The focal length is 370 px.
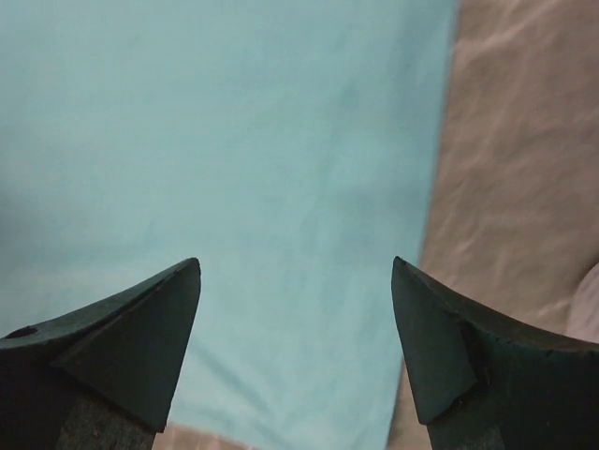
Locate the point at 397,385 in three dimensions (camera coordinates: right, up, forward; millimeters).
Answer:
(73, -131, 296)

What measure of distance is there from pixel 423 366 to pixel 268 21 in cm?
21.3

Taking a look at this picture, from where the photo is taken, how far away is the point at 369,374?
0.298 metres

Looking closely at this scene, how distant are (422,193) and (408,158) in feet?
0.081

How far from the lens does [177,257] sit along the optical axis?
0.302 metres

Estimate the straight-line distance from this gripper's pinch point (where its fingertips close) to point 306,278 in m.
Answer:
0.134

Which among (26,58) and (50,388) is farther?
(26,58)

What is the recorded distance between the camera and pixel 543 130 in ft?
0.695

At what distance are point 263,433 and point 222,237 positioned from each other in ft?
0.665

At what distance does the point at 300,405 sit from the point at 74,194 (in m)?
0.267

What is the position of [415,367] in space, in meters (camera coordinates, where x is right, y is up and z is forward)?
(0.034, -0.045, 0.115)

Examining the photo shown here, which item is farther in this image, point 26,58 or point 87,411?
point 26,58

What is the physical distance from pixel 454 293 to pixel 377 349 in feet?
0.663

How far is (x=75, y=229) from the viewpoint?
318 mm

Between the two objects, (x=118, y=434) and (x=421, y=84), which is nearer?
(x=118, y=434)

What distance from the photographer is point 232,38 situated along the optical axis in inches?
9.21

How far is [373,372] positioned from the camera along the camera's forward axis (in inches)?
11.68

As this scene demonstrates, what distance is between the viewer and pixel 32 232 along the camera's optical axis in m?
0.331

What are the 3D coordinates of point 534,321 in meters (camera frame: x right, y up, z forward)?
(0.158, -0.068, 0.252)

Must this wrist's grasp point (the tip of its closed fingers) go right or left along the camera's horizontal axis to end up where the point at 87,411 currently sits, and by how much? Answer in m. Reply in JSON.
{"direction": "left", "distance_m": 0.039}

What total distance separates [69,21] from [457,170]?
284mm

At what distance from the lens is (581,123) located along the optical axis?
0.206 metres

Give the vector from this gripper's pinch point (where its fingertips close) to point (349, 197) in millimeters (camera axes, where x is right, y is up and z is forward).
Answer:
(34, 36, 102)

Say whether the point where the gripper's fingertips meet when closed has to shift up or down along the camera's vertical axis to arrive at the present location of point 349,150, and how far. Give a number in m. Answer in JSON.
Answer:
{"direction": "up", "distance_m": 0.066}

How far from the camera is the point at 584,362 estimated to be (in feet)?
0.146

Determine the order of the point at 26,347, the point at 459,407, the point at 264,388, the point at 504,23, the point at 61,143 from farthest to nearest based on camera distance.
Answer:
the point at 264,388 → the point at 61,143 → the point at 504,23 → the point at 459,407 → the point at 26,347

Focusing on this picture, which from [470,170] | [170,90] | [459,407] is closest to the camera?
[459,407]
